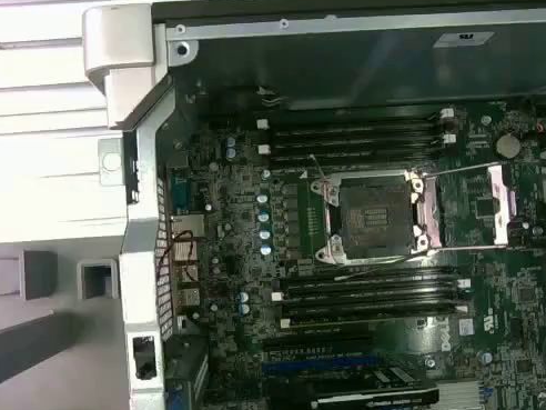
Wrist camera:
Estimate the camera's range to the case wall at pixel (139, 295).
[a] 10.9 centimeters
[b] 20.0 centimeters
b

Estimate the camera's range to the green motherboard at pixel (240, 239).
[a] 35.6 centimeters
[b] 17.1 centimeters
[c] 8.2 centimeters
a

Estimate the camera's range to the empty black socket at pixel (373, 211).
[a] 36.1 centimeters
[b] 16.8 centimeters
a

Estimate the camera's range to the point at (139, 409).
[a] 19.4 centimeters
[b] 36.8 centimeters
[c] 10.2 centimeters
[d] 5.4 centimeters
a

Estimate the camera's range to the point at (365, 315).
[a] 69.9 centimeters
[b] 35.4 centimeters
b

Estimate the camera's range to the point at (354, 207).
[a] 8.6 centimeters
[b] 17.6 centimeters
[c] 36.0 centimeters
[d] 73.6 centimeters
c

